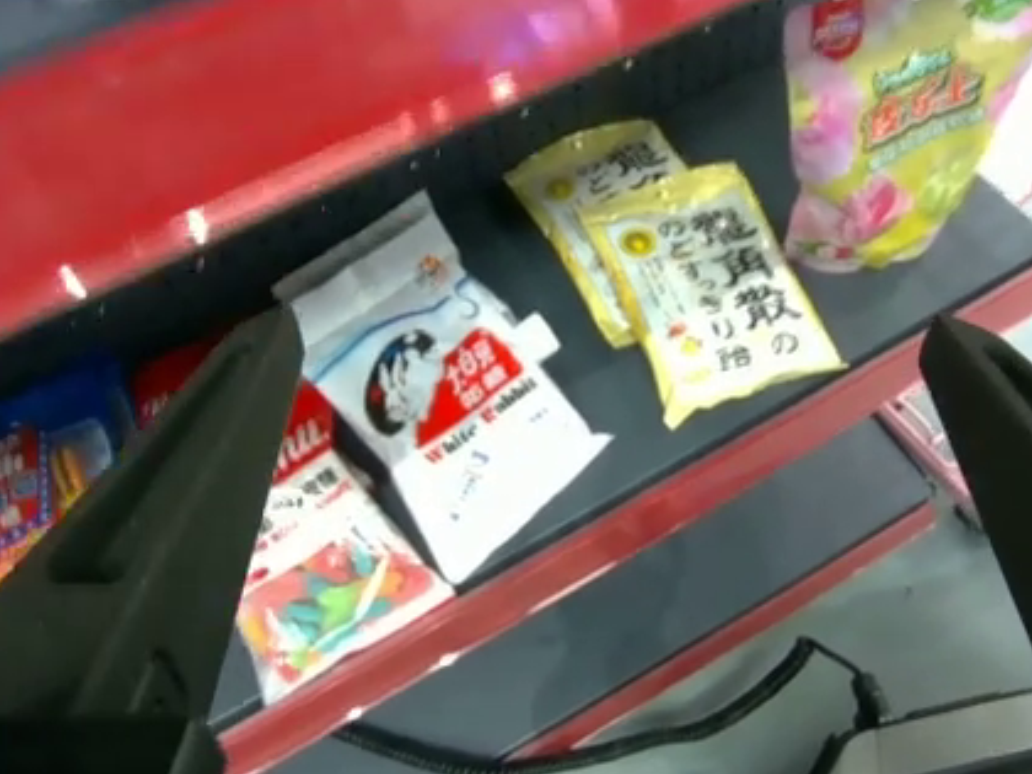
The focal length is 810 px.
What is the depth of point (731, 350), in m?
0.553
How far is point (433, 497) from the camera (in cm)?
51.5
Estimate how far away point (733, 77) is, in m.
0.702
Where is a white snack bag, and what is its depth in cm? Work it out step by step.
Location: (423, 372)
Edge pixels: (342, 274), (533, 515)
Apparent size = √((533 - 342)² + (515 - 274)²) = 308 px
Real size ≈ 20.8 cm
Depth = focal length · real size / apparent size = 810 · 20.8 / 308 = 54.7 cm
